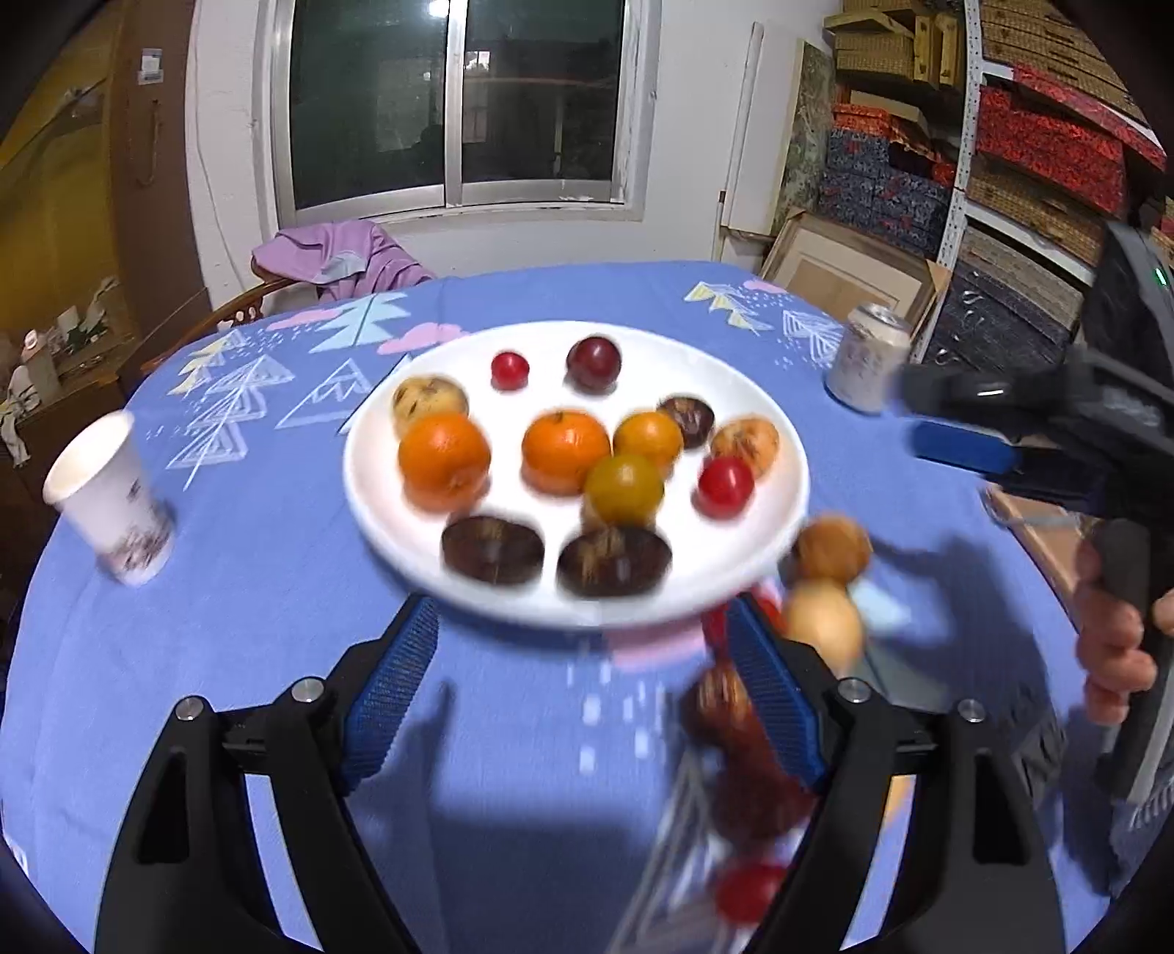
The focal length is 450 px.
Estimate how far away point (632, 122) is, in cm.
109.2
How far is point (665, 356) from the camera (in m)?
0.324
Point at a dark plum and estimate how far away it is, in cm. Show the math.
Location: (593, 362)
Opposite edges: (593, 335), (593, 395)
Size in the image = 395 - 335 = 60 px
Physical size ≈ 4.1 cm
Depth = focal length * physical size / size in the image = 450 * 4.1 / 60 = 30.7 cm
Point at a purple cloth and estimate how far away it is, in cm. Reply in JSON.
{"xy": [338, 257], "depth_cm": 81.7}
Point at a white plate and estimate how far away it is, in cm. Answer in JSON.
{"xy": [782, 507], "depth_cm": 20.8}
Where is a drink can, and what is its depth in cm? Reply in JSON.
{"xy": [866, 357], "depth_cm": 31.6}
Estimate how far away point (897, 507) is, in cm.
25.8
